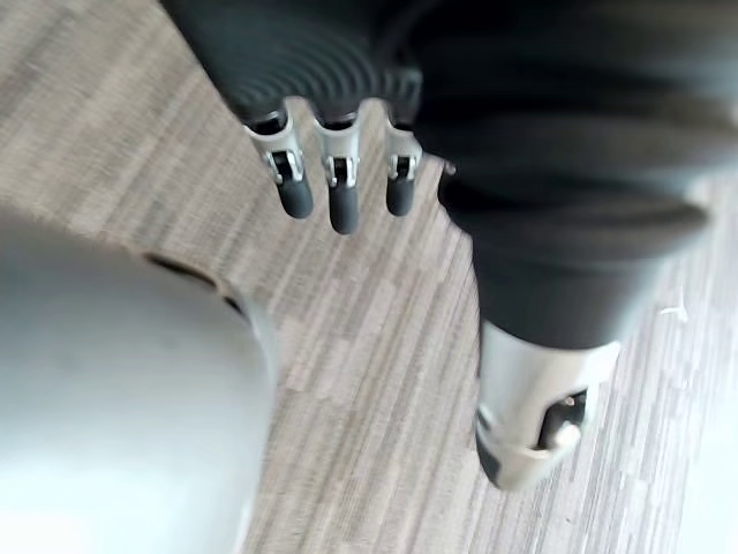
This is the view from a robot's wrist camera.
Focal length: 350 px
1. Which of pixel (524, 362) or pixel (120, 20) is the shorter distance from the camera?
pixel (524, 362)
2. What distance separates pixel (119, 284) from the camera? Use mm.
around 92 millimetres
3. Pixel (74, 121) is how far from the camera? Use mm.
around 470 millimetres
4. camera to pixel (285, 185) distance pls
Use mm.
around 163 millimetres
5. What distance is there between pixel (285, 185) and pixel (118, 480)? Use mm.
around 127 millimetres
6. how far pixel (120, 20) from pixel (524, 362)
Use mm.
around 718 millimetres
